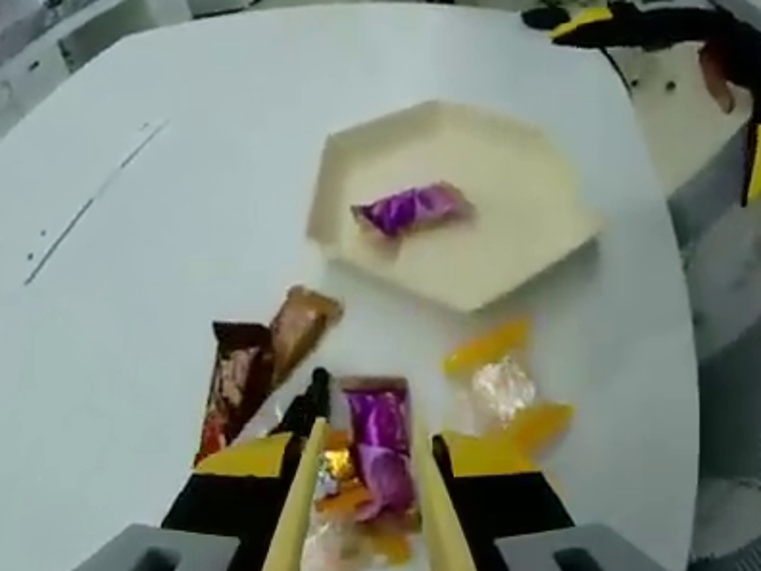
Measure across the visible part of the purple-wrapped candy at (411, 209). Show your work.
True size ≈ 7.7 cm
Edge pixels: (361, 226), (462, 194)
Apparent size = √((462 − 361)² + (226 − 194)²) = 106 px
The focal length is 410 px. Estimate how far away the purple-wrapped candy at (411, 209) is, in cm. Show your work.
Distance from the camera = focal length × true size / apparent size = 410 × 7.7 / 106 = 29.8 cm
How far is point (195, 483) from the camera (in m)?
0.08
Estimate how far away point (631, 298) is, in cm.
23.5
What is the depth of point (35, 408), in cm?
22.9
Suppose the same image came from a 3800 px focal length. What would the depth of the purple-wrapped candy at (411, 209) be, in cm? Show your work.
Distance from the camera = focal length × true size / apparent size = 3800 × 7.7 / 106 = 276.0 cm
